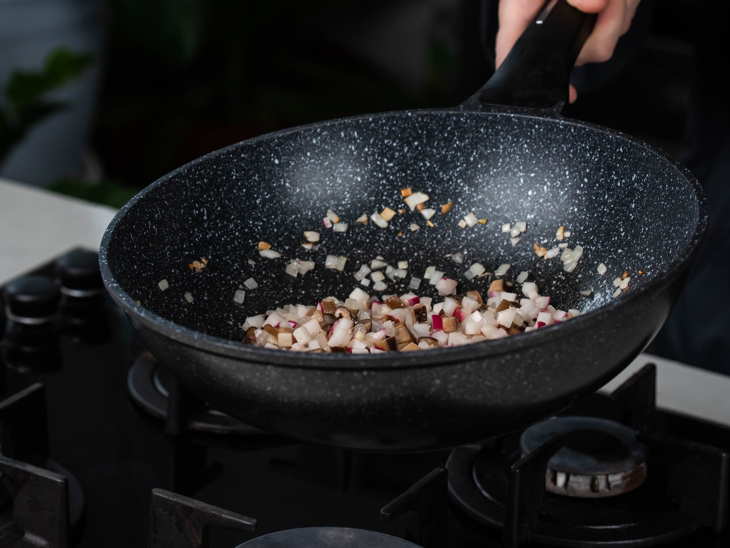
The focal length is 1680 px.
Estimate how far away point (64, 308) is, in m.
1.035
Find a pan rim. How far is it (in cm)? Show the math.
Location: (398, 359)
Edge pixels: (117, 300), (705, 231)
Size in pixels = sqrt((705 - 117)**2 + (300 - 231)**2) = 592 px
True size ~ 24.7 cm
Depth = focal length * true size / size in pixels = 1680 * 24.7 / 592 = 70.1 cm
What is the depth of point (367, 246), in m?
0.945
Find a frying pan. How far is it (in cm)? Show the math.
Location: (369, 177)
Edge pixels: (126, 309), (702, 203)
Size in pixels = sqrt((702 - 126)**2 + (309 - 203)**2) = 586 px
True size ~ 30.6 cm
Depth = focal length * true size / size in pixels = 1680 * 30.6 / 586 = 87.7 cm
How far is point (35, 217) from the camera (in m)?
1.183
